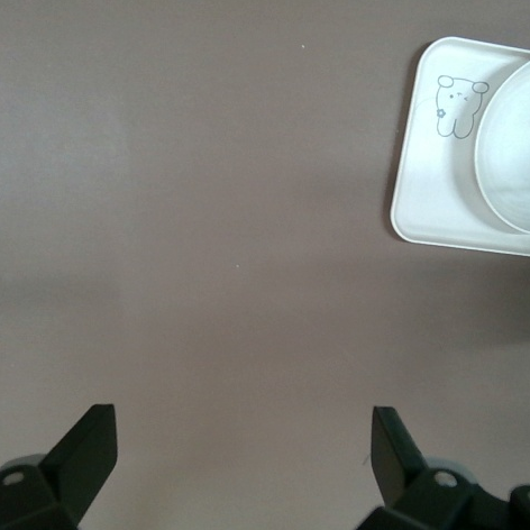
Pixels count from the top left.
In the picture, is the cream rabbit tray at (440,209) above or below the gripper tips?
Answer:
Above
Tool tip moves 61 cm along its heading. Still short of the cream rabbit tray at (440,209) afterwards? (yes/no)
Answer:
No
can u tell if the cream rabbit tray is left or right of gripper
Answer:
right
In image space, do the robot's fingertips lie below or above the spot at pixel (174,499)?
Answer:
Above
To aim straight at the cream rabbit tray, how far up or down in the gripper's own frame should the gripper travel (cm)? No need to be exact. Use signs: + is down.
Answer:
-10
